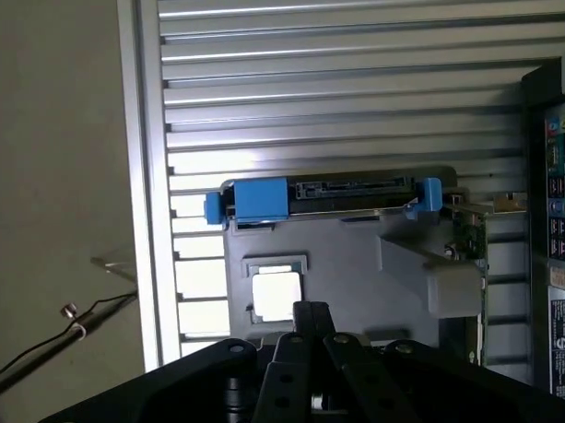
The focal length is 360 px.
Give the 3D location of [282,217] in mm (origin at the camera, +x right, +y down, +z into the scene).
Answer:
(0, 3, 176)

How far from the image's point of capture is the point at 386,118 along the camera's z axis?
0.335 metres

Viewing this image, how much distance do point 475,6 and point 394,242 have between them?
23.1 centimetres

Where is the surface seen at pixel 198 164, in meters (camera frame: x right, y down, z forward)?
(-0.078, -0.044, 0.338)

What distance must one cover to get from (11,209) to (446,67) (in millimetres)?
1409

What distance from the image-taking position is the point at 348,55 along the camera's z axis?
0.333 m

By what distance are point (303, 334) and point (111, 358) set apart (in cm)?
134.3

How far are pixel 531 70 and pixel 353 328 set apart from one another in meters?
0.287

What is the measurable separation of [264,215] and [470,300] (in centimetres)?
12.1

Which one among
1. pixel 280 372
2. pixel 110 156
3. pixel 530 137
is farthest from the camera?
pixel 110 156

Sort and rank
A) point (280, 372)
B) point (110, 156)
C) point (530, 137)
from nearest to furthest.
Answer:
point (280, 372) → point (530, 137) → point (110, 156)

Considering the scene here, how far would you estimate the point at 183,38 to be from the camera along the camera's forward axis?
1.097ft

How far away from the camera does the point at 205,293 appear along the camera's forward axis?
345 mm

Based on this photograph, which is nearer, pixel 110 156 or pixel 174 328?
pixel 174 328

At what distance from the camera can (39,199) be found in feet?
4.009

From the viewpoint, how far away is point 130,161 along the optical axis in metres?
0.336

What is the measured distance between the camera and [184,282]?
1.126 feet

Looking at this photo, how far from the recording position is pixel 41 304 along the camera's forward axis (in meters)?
1.235

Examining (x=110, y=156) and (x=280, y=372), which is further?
(x=110, y=156)

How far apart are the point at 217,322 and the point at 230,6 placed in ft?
0.962

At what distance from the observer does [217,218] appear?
0.173m

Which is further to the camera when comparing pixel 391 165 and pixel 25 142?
pixel 25 142

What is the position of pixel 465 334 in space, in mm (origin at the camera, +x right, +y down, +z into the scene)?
(135, 90, 264)
